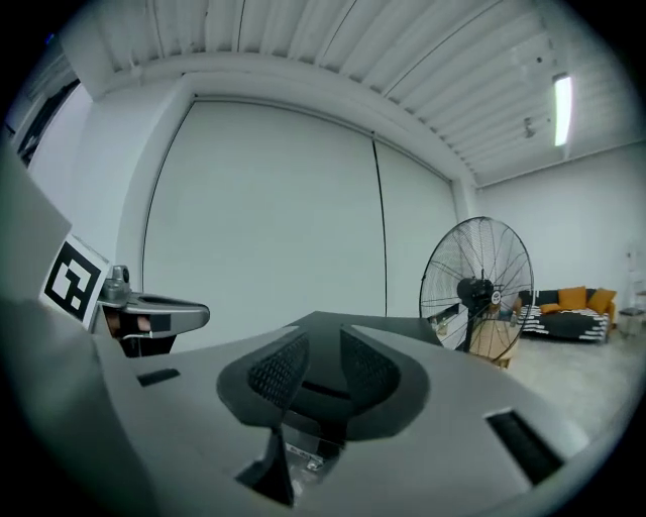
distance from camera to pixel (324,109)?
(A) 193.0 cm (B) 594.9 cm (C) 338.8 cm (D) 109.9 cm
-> (D)
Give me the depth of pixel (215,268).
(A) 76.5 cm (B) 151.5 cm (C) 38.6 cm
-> (A)
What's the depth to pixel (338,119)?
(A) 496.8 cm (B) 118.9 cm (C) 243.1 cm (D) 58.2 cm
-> (B)
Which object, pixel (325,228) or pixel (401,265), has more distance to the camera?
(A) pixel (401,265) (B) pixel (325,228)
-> (A)
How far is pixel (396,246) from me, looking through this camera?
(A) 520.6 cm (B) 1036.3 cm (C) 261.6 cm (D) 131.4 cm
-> (D)
